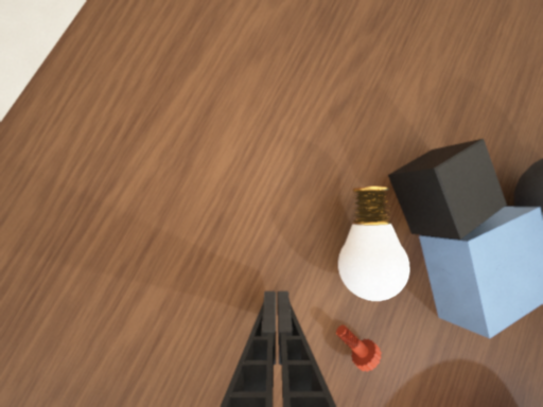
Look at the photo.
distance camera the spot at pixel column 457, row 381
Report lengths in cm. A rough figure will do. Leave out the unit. 17
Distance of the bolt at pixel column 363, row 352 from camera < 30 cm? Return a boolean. true
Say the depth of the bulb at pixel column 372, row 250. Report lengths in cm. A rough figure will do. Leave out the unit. 12
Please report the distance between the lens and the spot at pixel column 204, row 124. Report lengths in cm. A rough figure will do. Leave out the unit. 13
